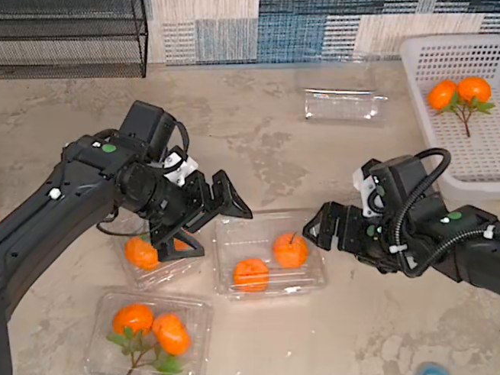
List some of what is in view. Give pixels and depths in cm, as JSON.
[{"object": "white plastic perforated basket", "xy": [498, 115], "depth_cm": 113.9}, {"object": "orange pair with leaves", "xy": [464, 95], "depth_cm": 111.8}, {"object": "orange in middle container", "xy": [252, 274], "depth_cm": 89.4}]
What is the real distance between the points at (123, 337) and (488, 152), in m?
0.730
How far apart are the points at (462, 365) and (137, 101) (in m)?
0.609
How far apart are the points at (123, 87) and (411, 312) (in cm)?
70.4
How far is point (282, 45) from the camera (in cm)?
124.3
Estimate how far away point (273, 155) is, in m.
1.092
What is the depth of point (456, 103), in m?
1.121
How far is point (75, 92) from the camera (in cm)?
119.7
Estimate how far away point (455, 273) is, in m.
0.636
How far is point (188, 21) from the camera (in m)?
1.185
